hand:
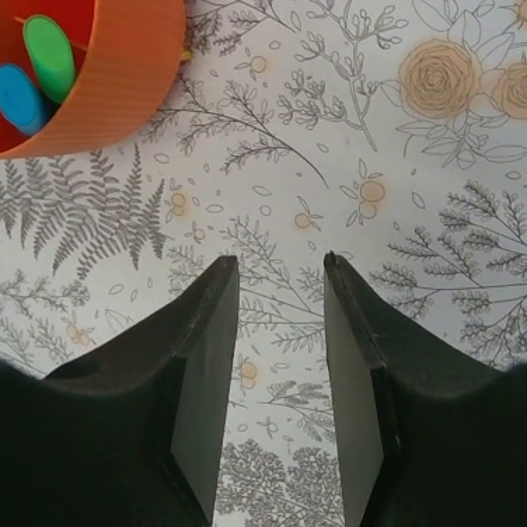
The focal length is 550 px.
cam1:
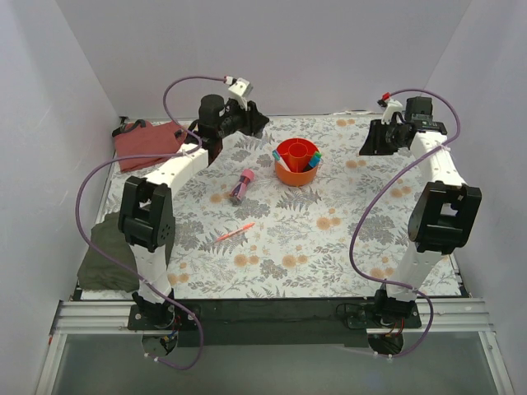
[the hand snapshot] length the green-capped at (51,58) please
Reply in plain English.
I'd say 1.3 inches.
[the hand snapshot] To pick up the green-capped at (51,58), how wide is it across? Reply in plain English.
0.7 inches wide.
